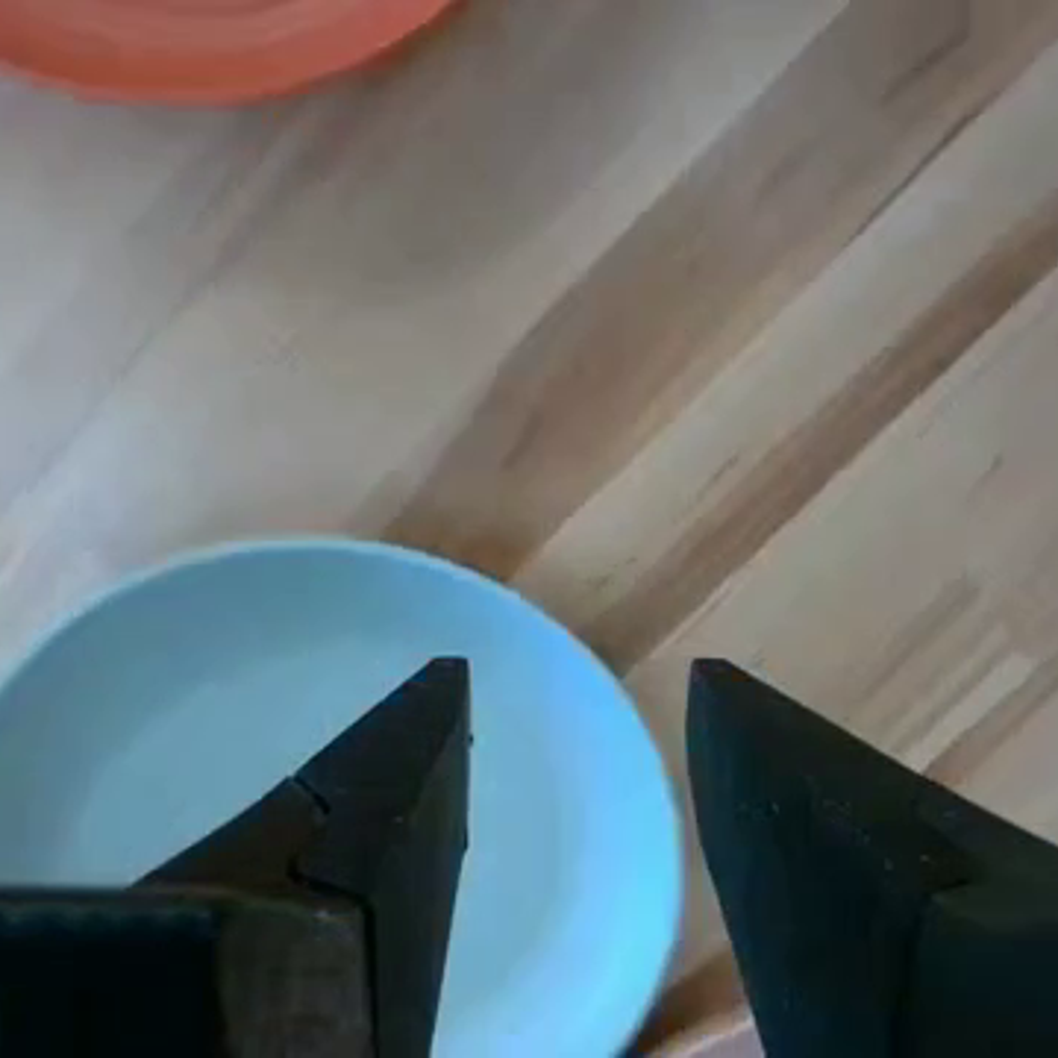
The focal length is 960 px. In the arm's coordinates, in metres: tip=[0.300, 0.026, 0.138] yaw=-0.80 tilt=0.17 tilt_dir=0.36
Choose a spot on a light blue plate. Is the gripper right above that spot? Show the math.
Light blue plate: at (218, 665)
Where the gripper would land: (505, 500)
Offset right in the picture ~ -0.079 m
Offset up in the picture ~ -0.044 m
Picture right, in the arm's axes = (cos(yaw), sin(yaw)) = (cos(-0.80), sin(-0.80)) = (0.697, -0.717)
Picture up, in the arm's axes = (-sin(yaw), cos(yaw)) = (0.717, 0.697)
Move = offset right * picture right + offset up * picture up = -0.079 * (0.697, -0.717) + (-0.044) * (0.717, 0.697) = (-0.087, 0.026) m
Target = tip + move = (0.300, 0.026) + (-0.087, 0.026) = (0.213, 0.052) m
Length of the move = sqrt((-0.087)**2 + 0.026**2) = 0.091 m
Lined up (within 0.02 m)? 0.091 >= 0.02, so no
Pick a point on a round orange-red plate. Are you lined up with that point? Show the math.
Round orange-red plate: at (121, 48)
Where the gripper would land: (505, 500)
Offset right in the picture ~ -0.086 m
Offset up in the picture ~ 0.107 m
Picture right, in the arm's axes = (cos(yaw), sin(yaw)) = (cos(-0.80), sin(-0.80)) = (0.697, -0.717)
Picture up, in the arm's axes = (-sin(yaw), cos(yaw)) = (0.717, 0.697)
Move = offset right * picture right + offset up * picture up = -0.086 * (0.697, -0.717) + 0.107 * (0.717, 0.697) = (0.017, 0.136) m
Target = tip + move = (0.300, 0.026) + (0.017, 0.136) = (0.317, 0.162) m
Length of the move = sqrt(0.017**2 + 0.136**2) = 0.137 m
Lined up (within 0.02 m)? 0.137 >= 0.02, so no
